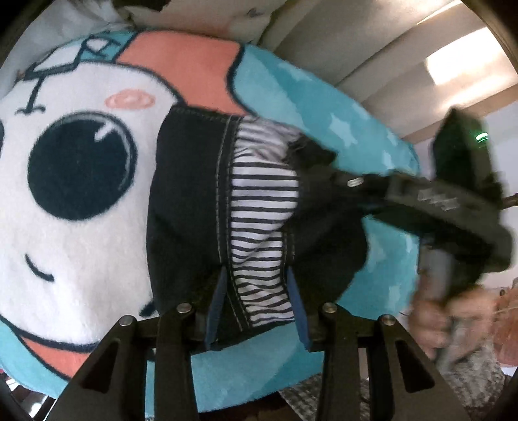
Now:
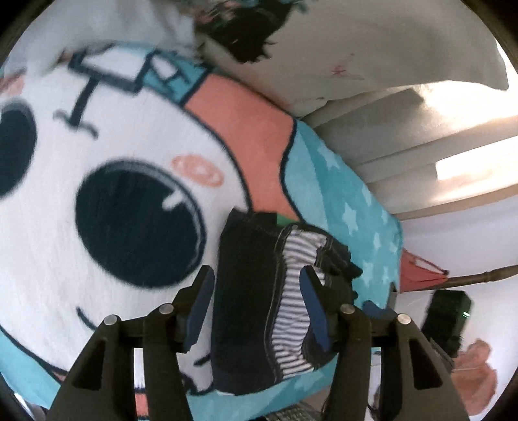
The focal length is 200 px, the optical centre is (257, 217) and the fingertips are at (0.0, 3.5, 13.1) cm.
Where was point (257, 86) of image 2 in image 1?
[189, 26]
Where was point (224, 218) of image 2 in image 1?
[156, 131]
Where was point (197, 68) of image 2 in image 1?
[128, 33]
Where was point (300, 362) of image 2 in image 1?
[277, 300]
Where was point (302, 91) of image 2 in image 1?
[228, 11]
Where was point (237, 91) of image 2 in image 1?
[170, 36]
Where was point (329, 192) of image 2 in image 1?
[303, 102]
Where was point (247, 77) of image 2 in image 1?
[176, 21]
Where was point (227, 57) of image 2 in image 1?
[148, 13]
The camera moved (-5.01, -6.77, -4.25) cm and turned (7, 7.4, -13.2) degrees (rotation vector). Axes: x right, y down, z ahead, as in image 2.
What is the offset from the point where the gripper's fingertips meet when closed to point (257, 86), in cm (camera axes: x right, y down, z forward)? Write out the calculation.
Same point in image 1: (189, 26)
Lens distortion: too large to triangulate
Depth by eye ≈ 20.4 cm
Right of the camera ≈ 0.1 cm
Down from the camera ≈ -15.7 cm
From the fingertips = (right, down, depth) − fingertips = (0.1, -15.7, 20.4) − (0.0, 3.5, 13.1) = (0.1, -19.2, 7.3) cm
Between the fingers? no
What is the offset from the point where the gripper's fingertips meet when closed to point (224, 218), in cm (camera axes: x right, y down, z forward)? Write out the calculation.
Same point in image 1: (156, 131)
Lens distortion: too large to triangulate
Depth by eye ≈ 17.2 cm
Right of the camera = (x − centre x) × depth ÷ focal length = (224 − 257) × 17.2 ÷ 200 = -2.8 cm
Down from the camera = (y − centre y) × depth ÷ focal length = (218 − 217) × 17.2 ÷ 200 = 0.1 cm
From the fingertips = (right, down, depth) − fingertips = (-2.8, 0.1, 17.2) − (0.0, 3.5, 13.1) = (-2.8, -3.4, 4.1) cm
Between the fingers? no
